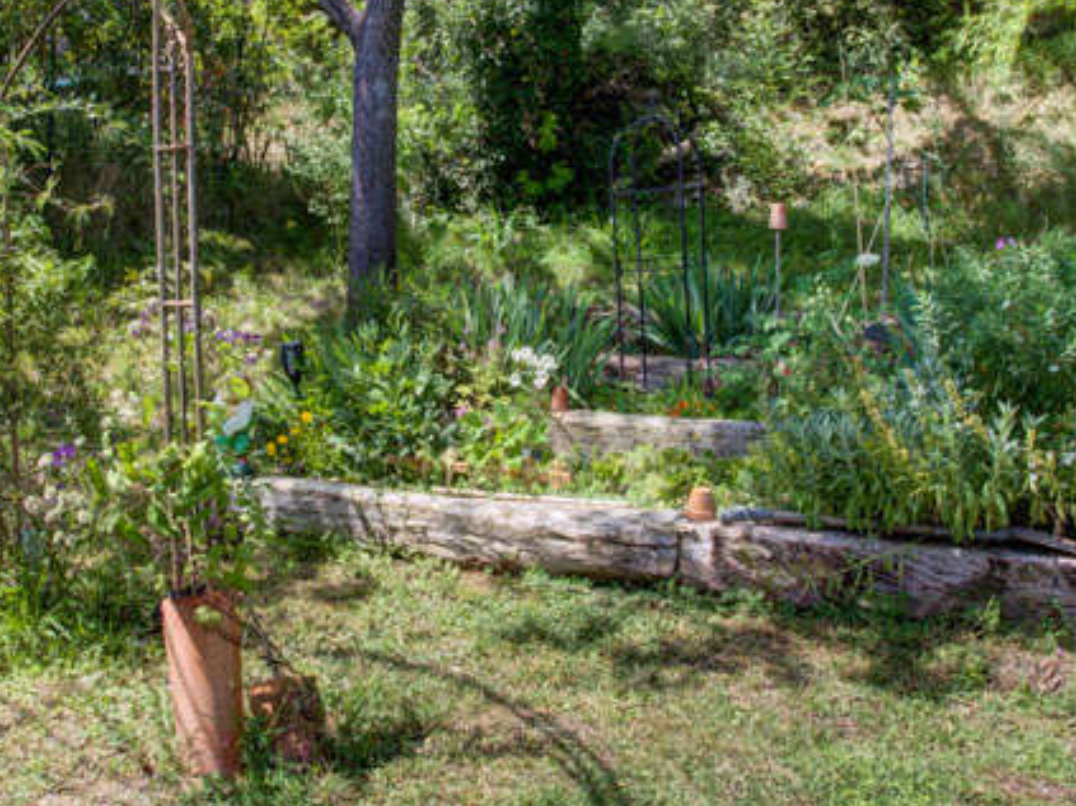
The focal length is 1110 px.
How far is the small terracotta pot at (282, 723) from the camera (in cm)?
276.8
